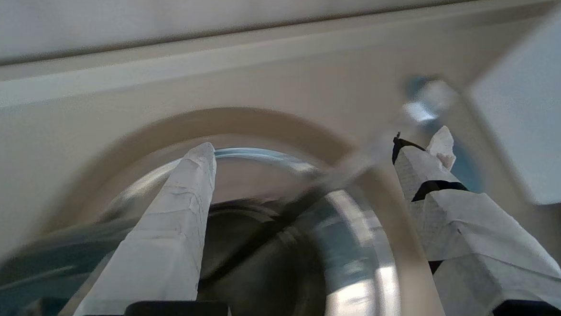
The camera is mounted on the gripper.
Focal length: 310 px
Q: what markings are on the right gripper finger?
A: It has black bands across its white wrapping.
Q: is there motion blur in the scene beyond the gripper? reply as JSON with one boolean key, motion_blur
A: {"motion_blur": true}
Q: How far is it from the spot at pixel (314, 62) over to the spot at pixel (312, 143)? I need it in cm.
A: Roughly 8.6 cm
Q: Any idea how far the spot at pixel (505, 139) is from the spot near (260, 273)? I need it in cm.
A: Roughly 27.3 cm
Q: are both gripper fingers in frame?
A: Yes, one is on the left and the other is on the right.
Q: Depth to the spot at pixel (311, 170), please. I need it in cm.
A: Roughly 26.9 cm
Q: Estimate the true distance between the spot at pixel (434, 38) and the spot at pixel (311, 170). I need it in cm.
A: Roughly 21.7 cm
